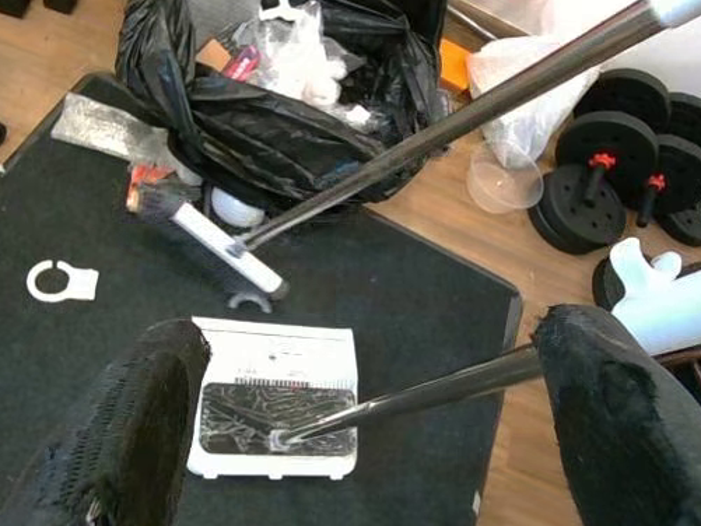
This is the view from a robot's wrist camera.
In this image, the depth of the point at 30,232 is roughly 849 mm.
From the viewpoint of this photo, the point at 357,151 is 876 mm away.
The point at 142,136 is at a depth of 947 mm.
